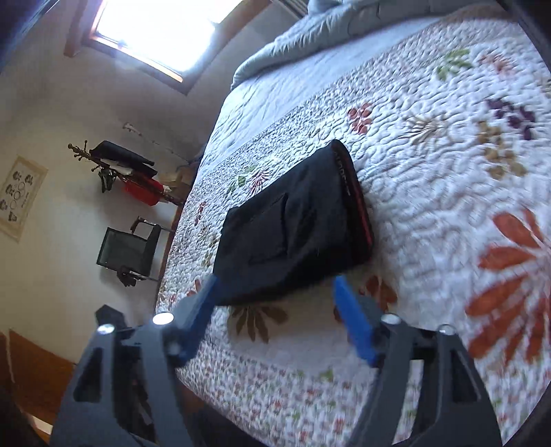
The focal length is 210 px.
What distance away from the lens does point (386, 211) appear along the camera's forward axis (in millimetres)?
262

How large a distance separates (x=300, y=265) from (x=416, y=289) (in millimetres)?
153

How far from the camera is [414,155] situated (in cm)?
25.2

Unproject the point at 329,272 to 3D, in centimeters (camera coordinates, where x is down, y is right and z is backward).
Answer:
(6.0, 6.7, -25.8)

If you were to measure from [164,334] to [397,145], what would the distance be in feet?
1.194

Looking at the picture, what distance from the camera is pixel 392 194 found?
262 mm

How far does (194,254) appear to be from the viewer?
0.675 metres

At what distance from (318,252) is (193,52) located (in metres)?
2.304

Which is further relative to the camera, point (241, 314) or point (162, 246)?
point (162, 246)

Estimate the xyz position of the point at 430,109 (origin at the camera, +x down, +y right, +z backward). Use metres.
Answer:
(-0.196, 0.262, -0.245)

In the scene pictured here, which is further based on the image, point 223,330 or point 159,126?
point 159,126

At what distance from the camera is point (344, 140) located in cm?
38.4

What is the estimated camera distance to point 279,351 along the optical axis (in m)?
0.302

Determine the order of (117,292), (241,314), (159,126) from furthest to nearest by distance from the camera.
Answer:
1. (159,126)
2. (117,292)
3. (241,314)

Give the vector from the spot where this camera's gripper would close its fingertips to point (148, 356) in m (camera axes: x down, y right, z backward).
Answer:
(0.007, -0.044, 0.079)

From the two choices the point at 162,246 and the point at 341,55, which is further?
the point at 162,246

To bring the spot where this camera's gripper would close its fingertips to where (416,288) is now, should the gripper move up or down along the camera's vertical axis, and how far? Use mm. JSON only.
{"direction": "down", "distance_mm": 36}

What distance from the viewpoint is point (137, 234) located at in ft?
6.580

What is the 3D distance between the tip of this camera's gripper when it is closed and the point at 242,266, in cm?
26.3

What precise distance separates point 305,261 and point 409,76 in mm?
439

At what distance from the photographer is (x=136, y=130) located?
210.1 centimetres

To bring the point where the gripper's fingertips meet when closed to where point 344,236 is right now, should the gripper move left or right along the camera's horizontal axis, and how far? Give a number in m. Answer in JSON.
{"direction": "right", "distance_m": 0.078}

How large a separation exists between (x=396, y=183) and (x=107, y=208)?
2592mm

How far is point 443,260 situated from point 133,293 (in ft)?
8.516

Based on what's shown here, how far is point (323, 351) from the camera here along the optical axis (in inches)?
9.92

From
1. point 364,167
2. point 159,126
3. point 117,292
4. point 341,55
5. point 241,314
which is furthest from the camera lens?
point 159,126

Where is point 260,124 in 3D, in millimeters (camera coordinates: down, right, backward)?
(-401, -65, -770)
